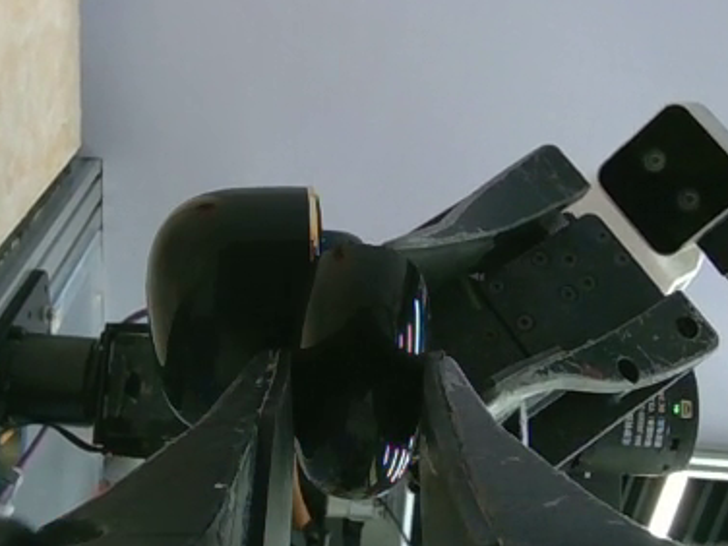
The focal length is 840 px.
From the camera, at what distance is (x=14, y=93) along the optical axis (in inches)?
21.97

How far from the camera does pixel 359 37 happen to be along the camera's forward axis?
30.45 inches

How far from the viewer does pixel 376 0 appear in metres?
0.76

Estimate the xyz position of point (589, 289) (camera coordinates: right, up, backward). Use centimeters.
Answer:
(7.4, -0.5, -27.5)

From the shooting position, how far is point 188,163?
2.698 feet

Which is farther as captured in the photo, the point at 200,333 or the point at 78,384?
the point at 78,384

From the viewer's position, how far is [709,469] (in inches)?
40.05

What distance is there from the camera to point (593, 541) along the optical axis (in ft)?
0.24

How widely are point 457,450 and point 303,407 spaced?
0.124ft

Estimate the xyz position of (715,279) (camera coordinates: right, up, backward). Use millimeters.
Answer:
(382, -7, -914)

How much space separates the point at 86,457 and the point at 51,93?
0.41 m

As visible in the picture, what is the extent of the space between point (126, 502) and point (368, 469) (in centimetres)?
5.4

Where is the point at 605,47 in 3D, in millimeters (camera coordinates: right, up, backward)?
(227, 213, -790)

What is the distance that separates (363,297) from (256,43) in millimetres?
684

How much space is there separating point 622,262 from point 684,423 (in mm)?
96

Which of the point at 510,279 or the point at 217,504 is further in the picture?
the point at 510,279

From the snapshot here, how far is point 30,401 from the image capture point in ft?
1.81

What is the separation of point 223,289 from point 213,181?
711 mm

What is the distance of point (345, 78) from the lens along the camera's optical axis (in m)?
0.79

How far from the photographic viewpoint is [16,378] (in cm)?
55.0

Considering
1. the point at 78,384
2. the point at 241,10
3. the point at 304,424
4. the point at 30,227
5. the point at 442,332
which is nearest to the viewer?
the point at 304,424

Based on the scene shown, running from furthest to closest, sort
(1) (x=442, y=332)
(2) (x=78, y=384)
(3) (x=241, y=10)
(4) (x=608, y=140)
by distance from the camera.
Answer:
(4) (x=608, y=140) → (3) (x=241, y=10) → (2) (x=78, y=384) → (1) (x=442, y=332)
